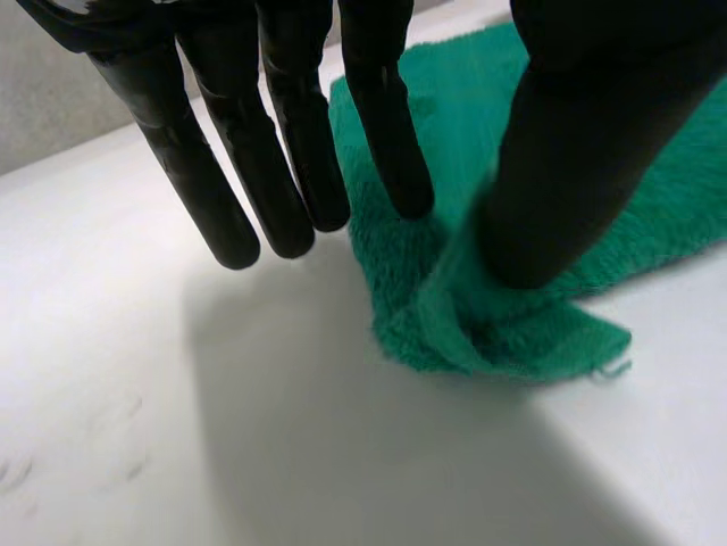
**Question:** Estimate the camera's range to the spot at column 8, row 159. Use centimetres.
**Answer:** 56.6 centimetres from the camera.

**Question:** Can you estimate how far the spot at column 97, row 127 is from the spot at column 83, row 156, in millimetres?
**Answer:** Around 105 millimetres, point to point.

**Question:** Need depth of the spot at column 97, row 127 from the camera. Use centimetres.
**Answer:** I'd say 58.3 centimetres.

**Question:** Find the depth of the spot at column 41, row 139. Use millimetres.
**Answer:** Roughly 568 millimetres from the viewpoint.

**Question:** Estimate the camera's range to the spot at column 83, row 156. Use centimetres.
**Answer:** Close to 50.3 centimetres.

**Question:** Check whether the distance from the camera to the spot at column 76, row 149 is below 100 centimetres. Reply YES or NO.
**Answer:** YES

